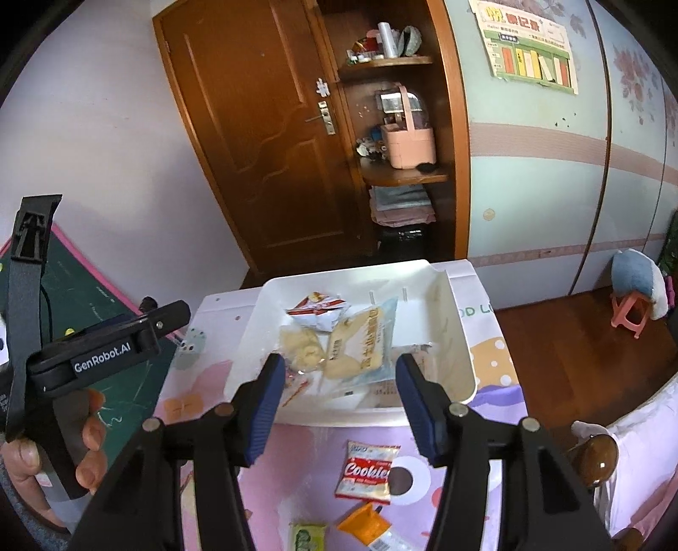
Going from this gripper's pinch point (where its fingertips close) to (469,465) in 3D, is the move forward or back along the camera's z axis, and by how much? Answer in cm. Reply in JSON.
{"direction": "back", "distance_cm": 7.5}

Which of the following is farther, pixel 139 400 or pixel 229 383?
pixel 139 400

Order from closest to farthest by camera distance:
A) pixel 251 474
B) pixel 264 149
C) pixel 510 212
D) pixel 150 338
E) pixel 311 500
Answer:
pixel 150 338, pixel 311 500, pixel 251 474, pixel 510 212, pixel 264 149

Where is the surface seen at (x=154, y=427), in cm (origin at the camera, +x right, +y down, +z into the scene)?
(-6.5, 4.8, 6.4)

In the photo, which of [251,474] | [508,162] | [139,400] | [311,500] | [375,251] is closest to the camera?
[311,500]

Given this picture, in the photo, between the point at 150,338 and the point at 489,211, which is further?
the point at 489,211

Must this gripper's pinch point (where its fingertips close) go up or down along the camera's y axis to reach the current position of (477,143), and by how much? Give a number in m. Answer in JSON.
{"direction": "up", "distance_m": 0.503}

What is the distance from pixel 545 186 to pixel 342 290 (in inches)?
35.01

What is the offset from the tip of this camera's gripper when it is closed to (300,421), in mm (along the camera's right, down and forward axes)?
(-54, 137, 185)

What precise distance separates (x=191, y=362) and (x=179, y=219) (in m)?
0.98

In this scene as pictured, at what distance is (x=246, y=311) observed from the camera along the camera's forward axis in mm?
551

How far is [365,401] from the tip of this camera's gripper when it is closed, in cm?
21.4

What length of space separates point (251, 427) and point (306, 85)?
143.4cm

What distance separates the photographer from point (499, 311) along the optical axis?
114.3cm

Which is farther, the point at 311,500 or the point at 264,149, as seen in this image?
the point at 264,149

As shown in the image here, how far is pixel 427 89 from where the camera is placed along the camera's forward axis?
2.093 feet

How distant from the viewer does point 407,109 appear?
2.310 feet

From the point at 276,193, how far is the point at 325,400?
1.37 meters

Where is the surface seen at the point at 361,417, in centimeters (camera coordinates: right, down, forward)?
(2.5, 14.7, 27.7)

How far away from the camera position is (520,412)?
26.5 centimetres

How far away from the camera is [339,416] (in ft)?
0.92

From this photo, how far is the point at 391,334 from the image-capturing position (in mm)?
341

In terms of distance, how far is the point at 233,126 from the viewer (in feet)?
3.74

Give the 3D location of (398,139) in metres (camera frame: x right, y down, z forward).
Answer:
(0.209, -0.541, 0.787)

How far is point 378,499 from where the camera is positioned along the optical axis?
0.762 ft

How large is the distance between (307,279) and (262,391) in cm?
36.3

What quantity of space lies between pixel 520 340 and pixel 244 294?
1176 millimetres
